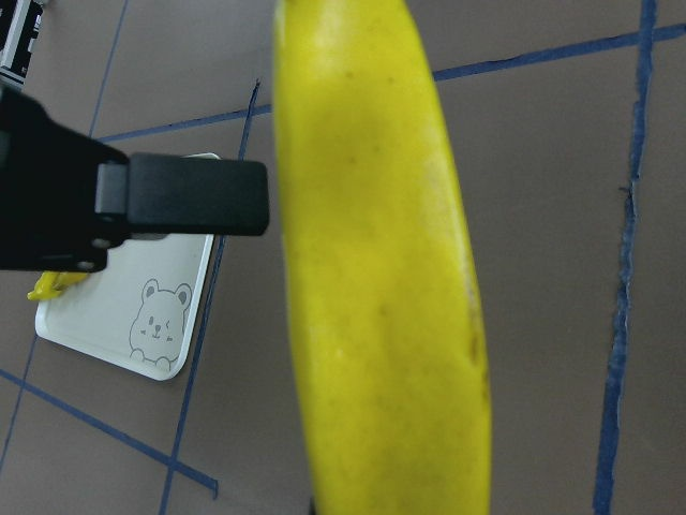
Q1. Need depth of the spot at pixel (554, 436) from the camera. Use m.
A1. 0.314 m.

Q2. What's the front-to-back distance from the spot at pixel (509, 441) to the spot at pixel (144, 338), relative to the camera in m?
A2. 0.270 m.

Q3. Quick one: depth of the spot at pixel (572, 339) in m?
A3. 0.320 m.

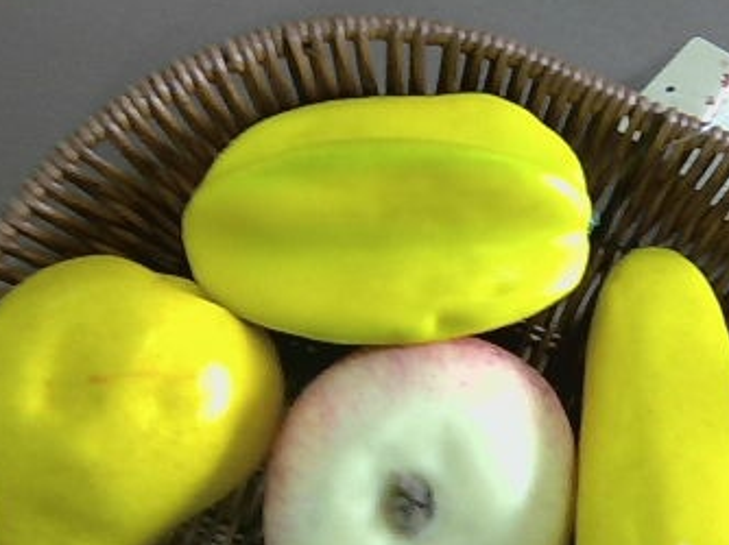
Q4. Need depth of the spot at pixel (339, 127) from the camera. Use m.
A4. 0.246 m.

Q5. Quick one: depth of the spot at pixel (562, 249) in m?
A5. 0.243 m.

